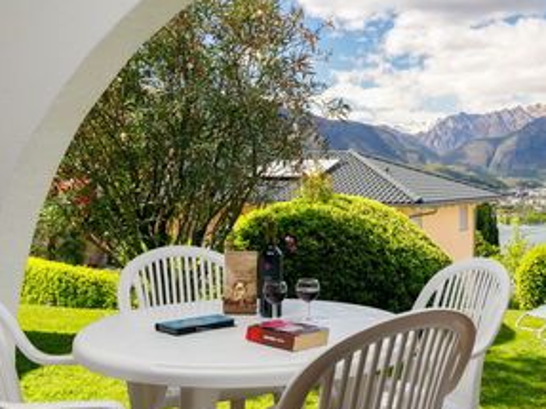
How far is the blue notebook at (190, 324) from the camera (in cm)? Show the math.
Endpoints: (155, 329), (234, 320)
True span ≈ 24.8 cm
Apparent span = √((234 - 155)² + (329 - 320)²) = 80 px
Focal length ≈ 690 px
Depth = focal length × true span / apparent span = 690 × 24.8 / 80 = 213.9 cm
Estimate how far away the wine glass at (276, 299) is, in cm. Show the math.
Endpoints: (274, 280), (274, 318)
True span ≈ 12.9 cm
Apparent span = 318 - 280 = 38 px
Depth = focal length × true span / apparent span = 690 × 12.9 / 38 = 234.2 cm
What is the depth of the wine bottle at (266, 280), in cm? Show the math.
Endpoints: (270, 242), (270, 318)
True span ≈ 25.5 cm
Apparent span = 318 - 242 = 76 px
Depth = focal length × true span / apparent span = 690 × 25.5 / 76 = 231.5 cm
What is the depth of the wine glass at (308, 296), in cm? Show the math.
Endpoints: (308, 277), (308, 321)
True span ≈ 14.3 cm
Apparent span = 321 - 277 = 44 px
Depth = focal length × true span / apparent span = 690 × 14.3 / 44 = 224.2 cm
